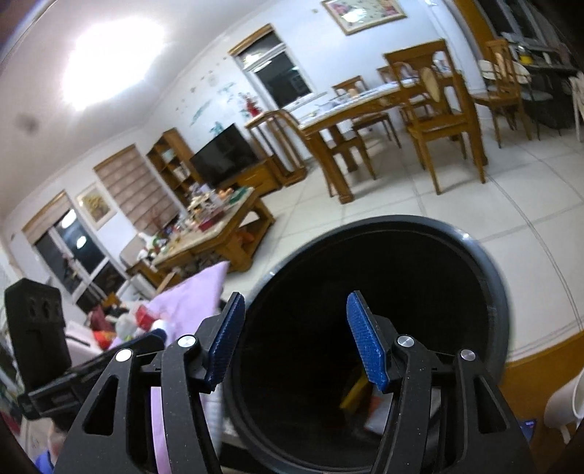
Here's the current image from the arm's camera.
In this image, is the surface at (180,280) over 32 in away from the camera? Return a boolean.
true
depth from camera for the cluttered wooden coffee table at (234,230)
187.5 cm
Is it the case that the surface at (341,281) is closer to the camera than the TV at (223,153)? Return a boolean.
true
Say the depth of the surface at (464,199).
115.7 cm
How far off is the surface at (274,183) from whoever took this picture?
327.6 cm
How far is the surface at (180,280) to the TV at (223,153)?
277.2 cm
